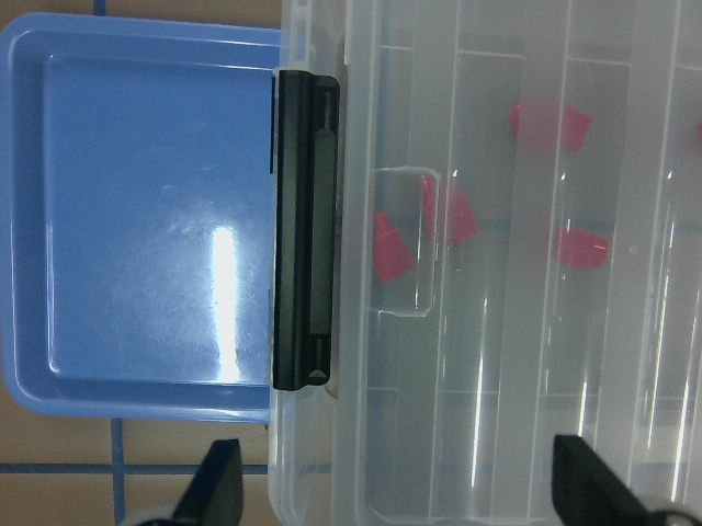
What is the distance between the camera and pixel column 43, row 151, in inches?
17.2 in.
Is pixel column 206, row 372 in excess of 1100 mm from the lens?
No.
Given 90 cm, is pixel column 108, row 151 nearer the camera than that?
Yes.
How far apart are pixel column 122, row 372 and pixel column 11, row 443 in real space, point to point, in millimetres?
128 mm.
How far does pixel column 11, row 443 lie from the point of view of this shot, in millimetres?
472 mm.
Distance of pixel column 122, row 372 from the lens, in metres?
0.465 m.
